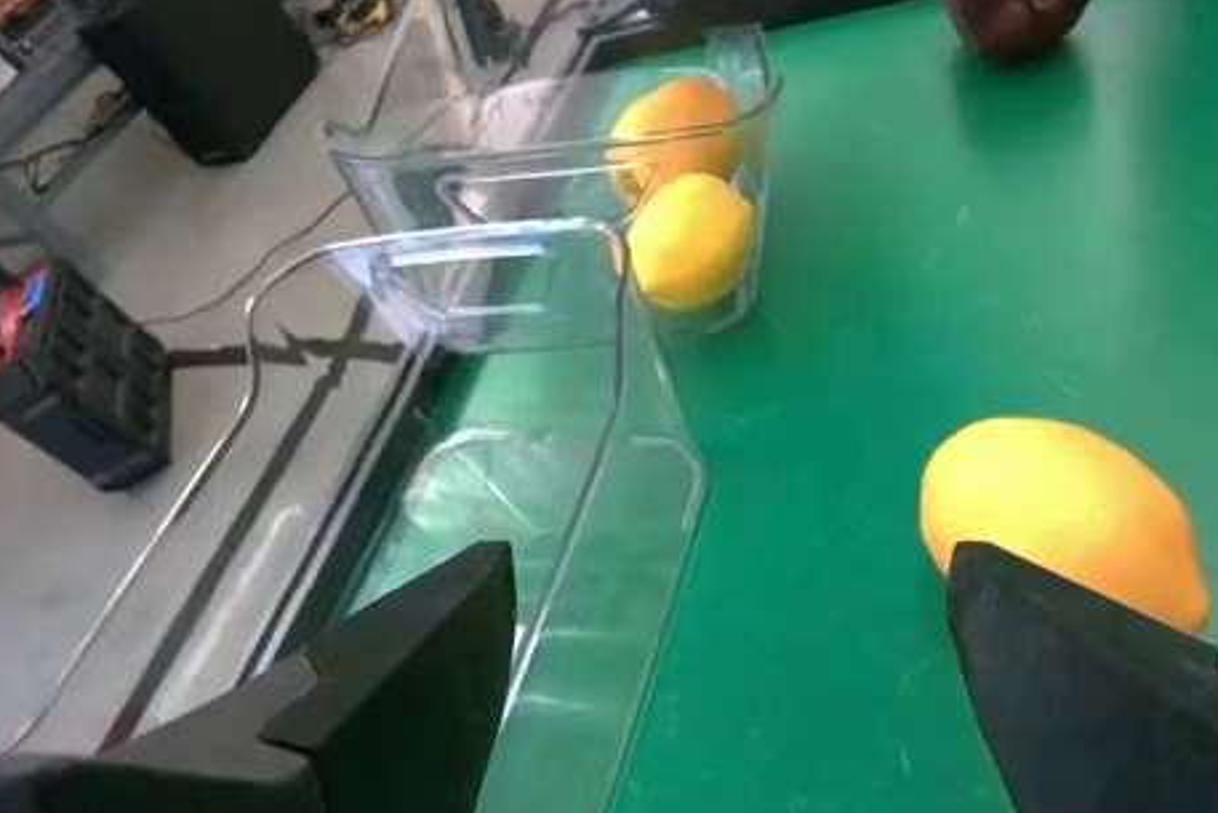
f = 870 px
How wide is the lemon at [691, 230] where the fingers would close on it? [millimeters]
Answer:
51 mm
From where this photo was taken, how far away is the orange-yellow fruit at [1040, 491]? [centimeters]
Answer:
22.1 cm
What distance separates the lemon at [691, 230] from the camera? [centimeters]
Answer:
35.6 cm
